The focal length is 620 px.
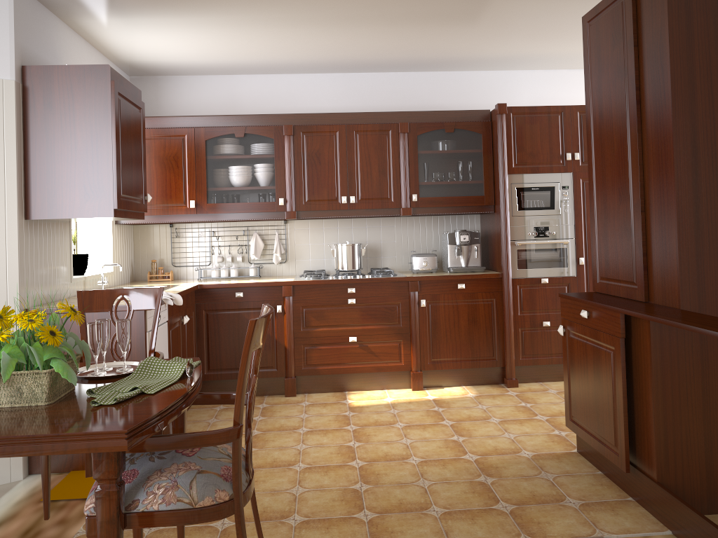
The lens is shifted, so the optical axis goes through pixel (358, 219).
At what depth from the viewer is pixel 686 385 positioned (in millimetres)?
2402

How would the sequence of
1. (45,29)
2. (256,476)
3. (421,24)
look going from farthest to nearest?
(421,24), (45,29), (256,476)

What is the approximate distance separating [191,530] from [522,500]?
1340 millimetres

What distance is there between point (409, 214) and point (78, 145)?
2.30 meters

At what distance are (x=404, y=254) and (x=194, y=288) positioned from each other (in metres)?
1.72

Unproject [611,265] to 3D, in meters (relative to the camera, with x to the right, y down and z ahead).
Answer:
(1.19, 0.22, 2.92)

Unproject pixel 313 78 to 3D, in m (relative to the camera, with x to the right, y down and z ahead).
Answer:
(-0.37, -1.14, 5.03)

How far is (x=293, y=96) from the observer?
5022 mm

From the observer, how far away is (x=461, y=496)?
2.64 m

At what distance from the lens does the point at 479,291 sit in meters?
4.49

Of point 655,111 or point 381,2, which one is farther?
point 381,2

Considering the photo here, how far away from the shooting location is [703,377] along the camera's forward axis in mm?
2407

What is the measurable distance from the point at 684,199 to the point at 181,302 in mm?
2588

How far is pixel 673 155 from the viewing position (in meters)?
2.42

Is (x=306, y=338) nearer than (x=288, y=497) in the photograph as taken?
No

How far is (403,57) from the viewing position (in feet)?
15.3

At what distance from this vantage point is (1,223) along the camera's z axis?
9.81 ft

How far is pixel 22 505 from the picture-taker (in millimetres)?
2709

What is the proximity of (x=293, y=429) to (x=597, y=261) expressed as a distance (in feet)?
6.39

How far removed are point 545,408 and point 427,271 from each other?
4.33ft

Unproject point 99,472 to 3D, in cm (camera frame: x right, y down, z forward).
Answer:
(-53, 52, 127)

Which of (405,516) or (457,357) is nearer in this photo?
(405,516)

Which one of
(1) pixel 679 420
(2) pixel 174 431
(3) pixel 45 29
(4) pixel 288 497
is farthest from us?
(3) pixel 45 29
